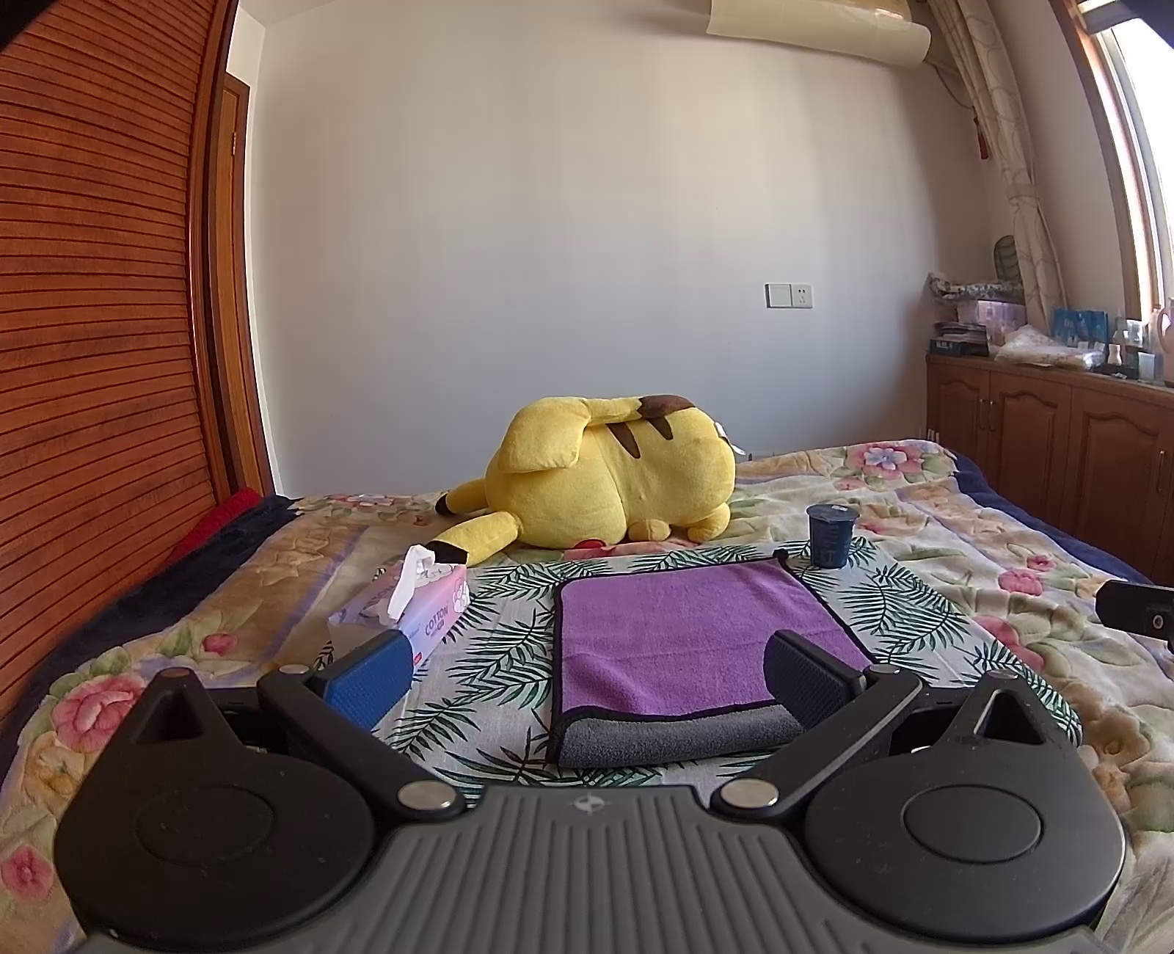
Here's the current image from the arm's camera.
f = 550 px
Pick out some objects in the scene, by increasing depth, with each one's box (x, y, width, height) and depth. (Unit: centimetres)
1. purple towel: [552, 558, 317, 210]; 46.2 cm
2. pink tissue box: [327, 561, 143, 106]; 50.7 cm
3. dark blue cup: [806, 504, 52, 65]; 61.3 cm
4. yellow plush toy: [431, 396, 303, 169]; 77.5 cm
5. white wall socket: [791, 284, 22, 24]; 168.9 cm

